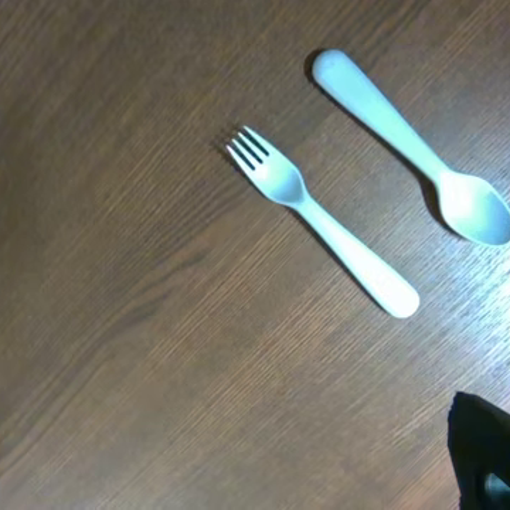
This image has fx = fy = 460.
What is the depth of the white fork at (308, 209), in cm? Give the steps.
Real size ≈ 16.2 cm
Endpoints: (233, 134), (413, 313)
Size in the image = √((413 − 233)² + (313 − 134)²) = 254 px
Depth = focal length × real size ÷ size in the image = 460 × 16.2 ÷ 254 = 29.3 cm
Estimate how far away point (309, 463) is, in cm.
32.6
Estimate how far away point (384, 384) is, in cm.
31.2
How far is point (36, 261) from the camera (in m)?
0.32
